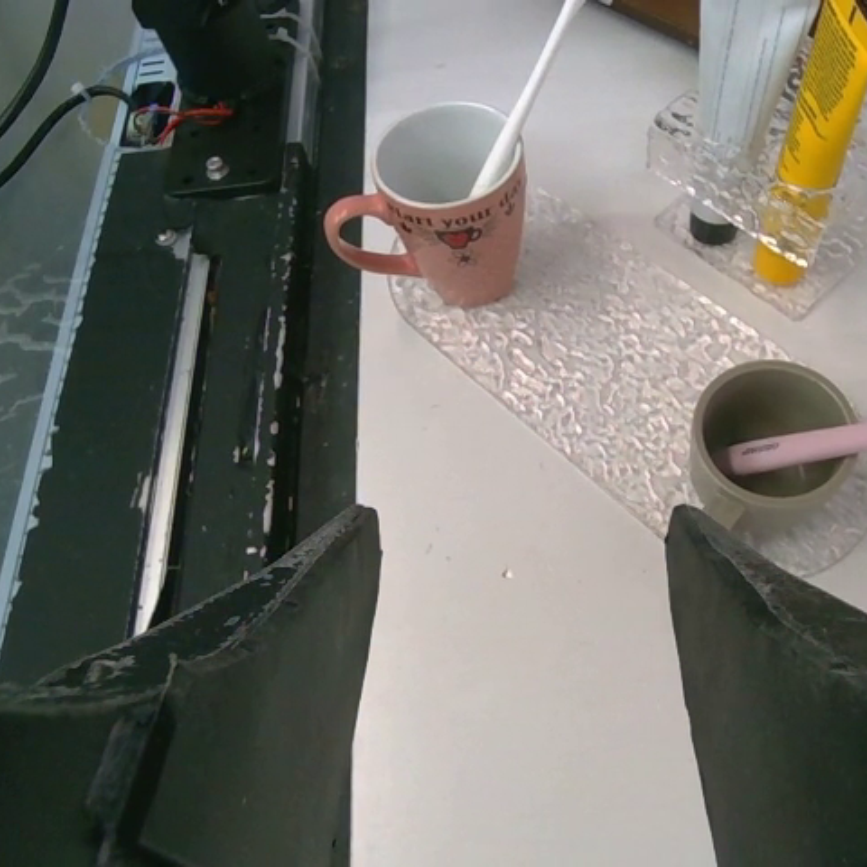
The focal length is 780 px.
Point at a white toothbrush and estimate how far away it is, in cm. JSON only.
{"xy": [501, 154], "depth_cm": 35.4}
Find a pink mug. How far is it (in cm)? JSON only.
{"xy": [459, 226], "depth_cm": 34.7}
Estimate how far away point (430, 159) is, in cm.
37.4
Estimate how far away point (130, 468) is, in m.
0.385
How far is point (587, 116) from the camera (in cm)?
48.6
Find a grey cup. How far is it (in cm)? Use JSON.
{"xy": [772, 398], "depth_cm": 33.7}
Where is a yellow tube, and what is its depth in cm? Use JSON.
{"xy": [848, 44], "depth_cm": 29.2}
